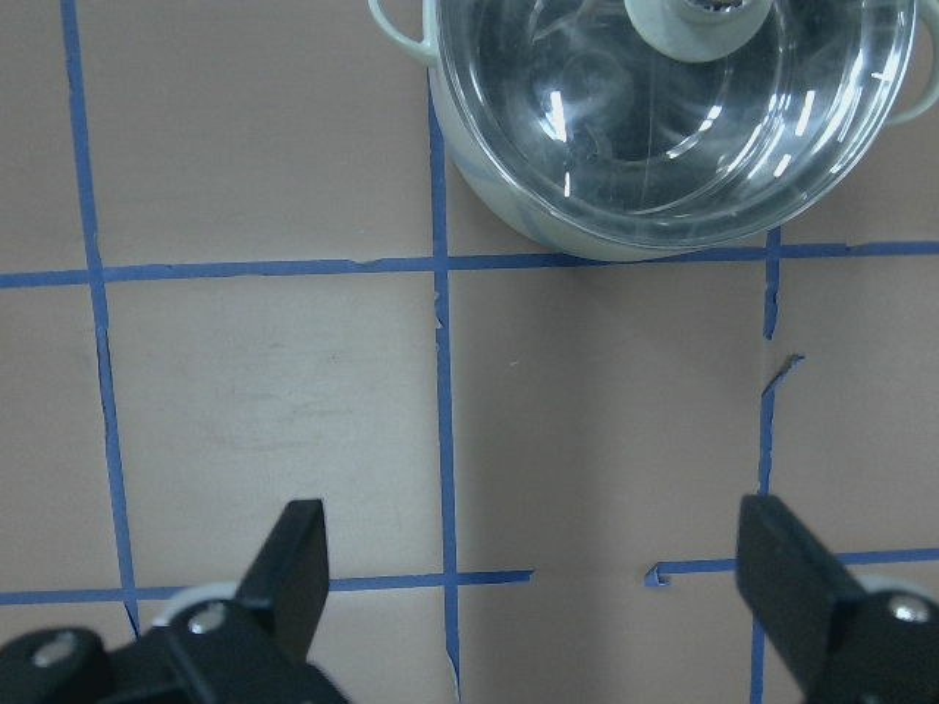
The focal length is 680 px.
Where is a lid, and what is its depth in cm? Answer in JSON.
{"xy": [643, 147], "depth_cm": 41.4}
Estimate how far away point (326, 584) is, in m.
0.135
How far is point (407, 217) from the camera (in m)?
0.479
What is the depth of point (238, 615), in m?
0.098
